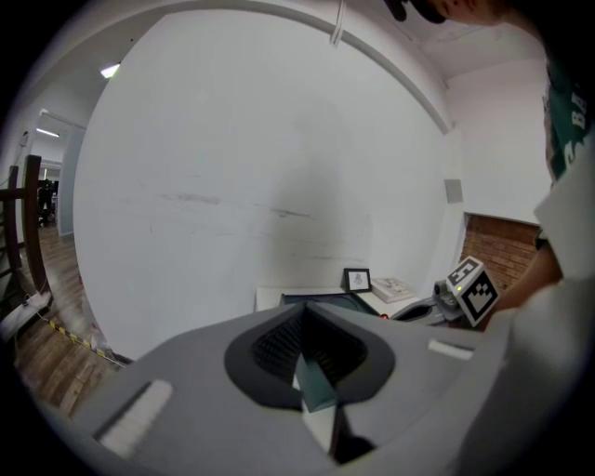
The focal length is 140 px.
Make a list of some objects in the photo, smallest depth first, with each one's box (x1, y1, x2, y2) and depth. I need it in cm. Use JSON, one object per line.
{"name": "dark gray tray", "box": [281, 293, 379, 317], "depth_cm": 38.4}
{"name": "white book", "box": [371, 278, 416, 303], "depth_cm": 56.0}

